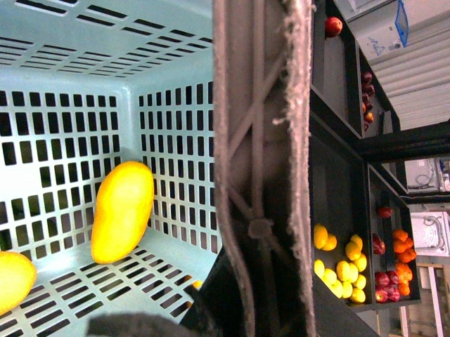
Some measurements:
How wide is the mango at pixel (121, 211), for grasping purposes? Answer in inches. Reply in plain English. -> A gripper closing on the mango at pixel (121, 211) needs an opening of about 2.4 inches.
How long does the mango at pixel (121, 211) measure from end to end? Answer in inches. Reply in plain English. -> At its longest, the mango at pixel (121, 211) measures roughly 4.4 inches.
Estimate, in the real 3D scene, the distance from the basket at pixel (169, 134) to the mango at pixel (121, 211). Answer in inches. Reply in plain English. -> Taking depth into account, the basket at pixel (169, 134) and the mango at pixel (121, 211) are 3.9 inches apart.
